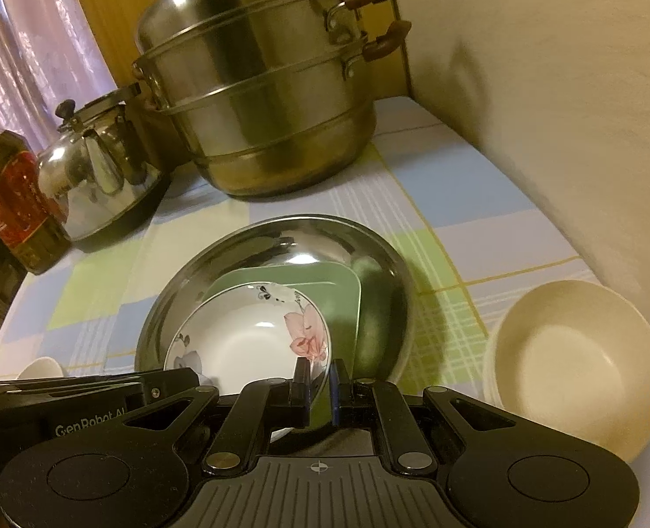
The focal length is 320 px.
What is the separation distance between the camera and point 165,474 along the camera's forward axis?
46mm

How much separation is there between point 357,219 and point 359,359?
0.537 ft

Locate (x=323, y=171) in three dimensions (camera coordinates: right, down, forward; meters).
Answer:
(-0.002, -0.107, 0.369)

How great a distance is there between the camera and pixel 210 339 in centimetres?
18.4

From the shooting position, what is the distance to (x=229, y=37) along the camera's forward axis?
0.25 m

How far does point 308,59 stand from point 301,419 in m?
0.31

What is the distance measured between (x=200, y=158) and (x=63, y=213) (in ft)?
0.90

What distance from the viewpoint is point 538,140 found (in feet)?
0.83

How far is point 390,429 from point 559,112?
0.29 meters

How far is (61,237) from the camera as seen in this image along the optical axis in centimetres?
48.1

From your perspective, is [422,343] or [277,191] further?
[277,191]

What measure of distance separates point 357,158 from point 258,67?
0.591 ft

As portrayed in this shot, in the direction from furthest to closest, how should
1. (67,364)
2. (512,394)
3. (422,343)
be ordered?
(67,364) > (422,343) > (512,394)

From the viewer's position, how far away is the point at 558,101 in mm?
202

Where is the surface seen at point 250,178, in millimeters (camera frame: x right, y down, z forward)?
(-84, -98, 360)

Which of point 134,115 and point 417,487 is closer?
point 417,487

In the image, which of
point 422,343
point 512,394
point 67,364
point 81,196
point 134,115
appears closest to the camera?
point 512,394

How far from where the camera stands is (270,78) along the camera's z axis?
281 millimetres

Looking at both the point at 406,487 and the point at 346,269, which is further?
the point at 346,269

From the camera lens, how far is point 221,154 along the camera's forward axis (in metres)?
0.35

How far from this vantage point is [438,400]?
3.16 inches

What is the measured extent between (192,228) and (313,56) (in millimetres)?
254

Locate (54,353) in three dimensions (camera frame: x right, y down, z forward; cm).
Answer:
(-35.2, 10.9, 30.7)
